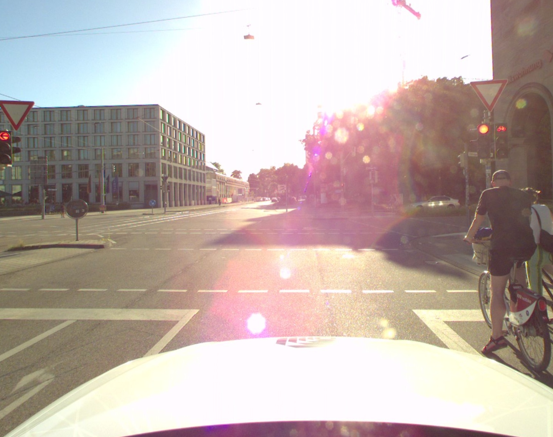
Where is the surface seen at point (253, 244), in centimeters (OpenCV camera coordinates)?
(-75, 85, 1282)

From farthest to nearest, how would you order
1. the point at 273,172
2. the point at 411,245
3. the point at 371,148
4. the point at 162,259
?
the point at 273,172, the point at 371,148, the point at 411,245, the point at 162,259

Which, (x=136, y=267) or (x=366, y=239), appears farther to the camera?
(x=366, y=239)

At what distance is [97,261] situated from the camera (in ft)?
31.5

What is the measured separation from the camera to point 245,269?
8389 mm

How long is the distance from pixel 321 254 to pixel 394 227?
8794 millimetres

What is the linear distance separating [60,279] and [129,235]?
9017 mm

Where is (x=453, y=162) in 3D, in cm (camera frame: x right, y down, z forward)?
(2025, -633, 4067)

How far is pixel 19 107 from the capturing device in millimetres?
9490

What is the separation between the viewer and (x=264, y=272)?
8.01 metres

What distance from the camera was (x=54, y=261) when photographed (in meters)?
9.74

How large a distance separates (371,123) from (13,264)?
39509mm

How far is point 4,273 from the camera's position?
8221mm

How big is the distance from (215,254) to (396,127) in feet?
134

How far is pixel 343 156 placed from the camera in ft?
143

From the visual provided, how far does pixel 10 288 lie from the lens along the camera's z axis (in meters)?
6.90

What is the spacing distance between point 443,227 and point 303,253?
1008 centimetres

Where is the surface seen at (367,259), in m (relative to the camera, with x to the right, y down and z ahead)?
(2.35, 1.03, 9.44)

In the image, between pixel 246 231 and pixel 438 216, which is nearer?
pixel 246 231

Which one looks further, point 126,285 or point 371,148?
point 371,148

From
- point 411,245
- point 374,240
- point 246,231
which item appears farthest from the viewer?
point 246,231

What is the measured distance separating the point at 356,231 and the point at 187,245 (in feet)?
25.0

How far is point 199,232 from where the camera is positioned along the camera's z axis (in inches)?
674
